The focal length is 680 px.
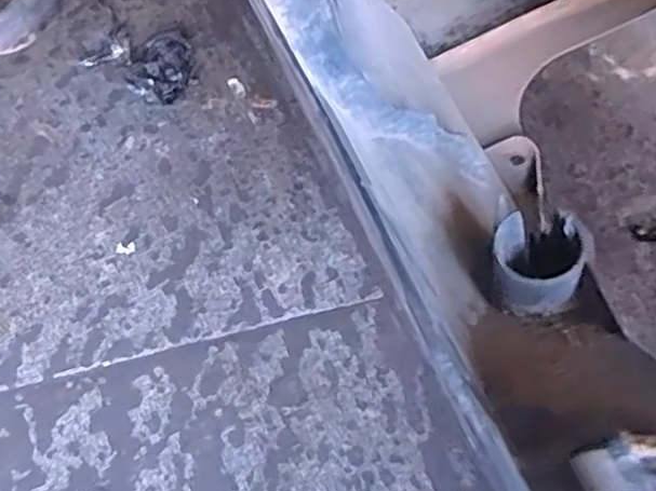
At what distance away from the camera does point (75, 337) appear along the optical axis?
295 millimetres

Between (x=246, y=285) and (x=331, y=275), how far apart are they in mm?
43

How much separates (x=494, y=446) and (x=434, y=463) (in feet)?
0.092

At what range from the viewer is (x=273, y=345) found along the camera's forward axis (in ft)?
1.026

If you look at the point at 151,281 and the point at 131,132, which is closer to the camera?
the point at 151,281

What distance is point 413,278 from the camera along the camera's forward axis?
354 mm

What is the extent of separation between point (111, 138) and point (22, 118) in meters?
0.056

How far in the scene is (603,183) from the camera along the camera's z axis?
41.9 centimetres

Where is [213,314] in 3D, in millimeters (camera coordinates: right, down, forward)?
(-55, 33, 317)

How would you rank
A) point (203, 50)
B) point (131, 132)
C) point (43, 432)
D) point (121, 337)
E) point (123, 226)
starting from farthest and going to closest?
point (203, 50), point (131, 132), point (123, 226), point (121, 337), point (43, 432)

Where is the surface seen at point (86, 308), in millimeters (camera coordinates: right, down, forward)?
(-114, 30, 305)

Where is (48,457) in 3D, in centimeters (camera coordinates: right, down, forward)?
(-11.5, 8.8, 26.2)

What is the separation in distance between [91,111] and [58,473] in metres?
0.212

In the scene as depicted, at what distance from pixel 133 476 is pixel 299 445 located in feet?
0.233

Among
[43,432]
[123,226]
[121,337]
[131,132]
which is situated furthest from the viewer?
[131,132]

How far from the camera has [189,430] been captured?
281mm

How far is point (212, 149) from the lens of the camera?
0.379 m

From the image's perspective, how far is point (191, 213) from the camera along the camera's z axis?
35.0cm

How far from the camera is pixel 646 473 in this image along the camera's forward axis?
0.076 m

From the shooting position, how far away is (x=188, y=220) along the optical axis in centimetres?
34.7

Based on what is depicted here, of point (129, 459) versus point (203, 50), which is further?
point (203, 50)

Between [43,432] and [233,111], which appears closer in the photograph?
[43,432]

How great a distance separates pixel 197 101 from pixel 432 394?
21.3 cm
